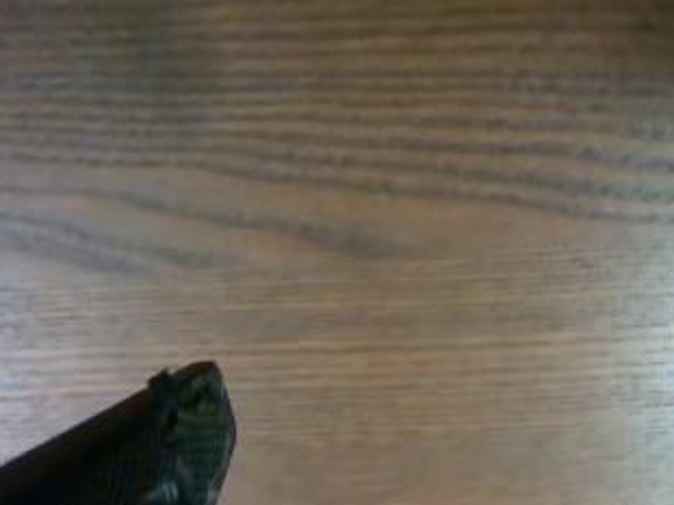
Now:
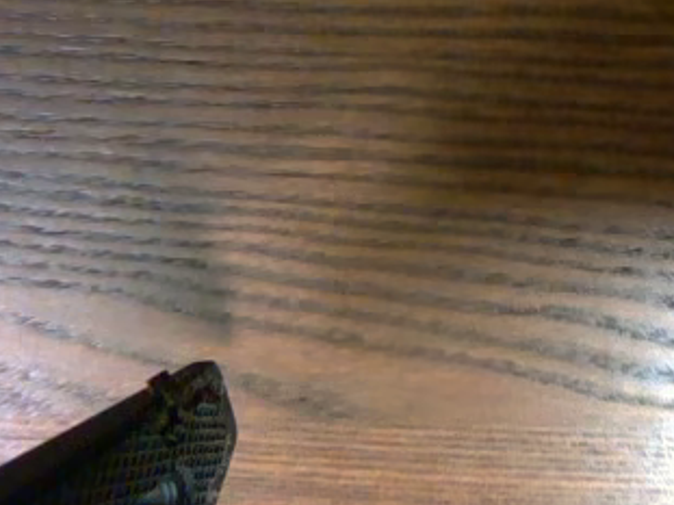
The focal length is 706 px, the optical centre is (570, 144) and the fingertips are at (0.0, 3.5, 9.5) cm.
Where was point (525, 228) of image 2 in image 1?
[514, 80]
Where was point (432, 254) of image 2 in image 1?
[443, 108]
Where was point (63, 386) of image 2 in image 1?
[159, 251]
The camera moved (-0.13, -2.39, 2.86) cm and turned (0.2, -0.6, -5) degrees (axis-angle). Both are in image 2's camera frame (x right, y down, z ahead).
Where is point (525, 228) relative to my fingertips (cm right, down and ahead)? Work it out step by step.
Match in image 1: (514, 80)
Lens distortion: small
Without the rotation = (514, 80) rotated by (-0.2, 0.6, 5) degrees = (527, 78)
Parallax in y = 78 − 228 = -150 px
Pixels from centre = 78 − 144 = -66 px
Depth = (focal length × move down − pixels from centre × move ahead) ÷ parallax = (706 × (-2.39) − (-66) × 2.86) ÷ (-150) = (-1687.34 − (-188.76)) ÷ (-150) = -1498.58 ÷ (-150) = 10.0 cm
Right of the camera = (x − centre x) × depth ÷ focal length = (525 − 570) × 10.0 ÷ 706 = -0.6 cm
Down from the camera = (y − centre y) × depth ÷ focal length = (228 − 144) × 10.0 ÷ 706 = 1.2 cm
Offset = (right, down, depth) − fingertips = (-0.6, 1.2, 10.0) − (0.0, 3.5, 9.5) = (-0.6, -2.3, 0.5) cm
Is that point where the fingertips would close? no
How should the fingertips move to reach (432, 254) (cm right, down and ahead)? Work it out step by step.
Match in image 1: (443, 108)
Lens distortion: small
Without the rotation = (443, 108) rotated by (-0.2, 0.6, 5) degrees = (454, 100)
Parallax in y = 100 − 254 = -154 px
Pixels from centre = 100 − 144 = -44 px
Depth = (focal length × move down − pixels from centre × move ahead) ÷ parallax = (706 × (-2.39) − (-44) × 2.86) ÷ (-154) = (-1687.34 − (-125.84)) ÷ (-154) = -1561.5 ÷ (-154) = 10.1 cm
Right of the camera = (x − centre x) × depth ÷ focal length = (432 − 570) × 10.1 ÷ 706 = -2.0 cm
Down from the camera = (y − centre y) × depth ÷ focal length = (254 − 144) × 10.1 ÷ 706 = 1.6 cm
Offset = (right, down, depth) − fingertips = (-2.0, 1.6, 10.1) − (0.0, 3.5, 9.5) = (-2.0, -1.9, 0.6) cm
Is that point where the fingertips would close? maybe
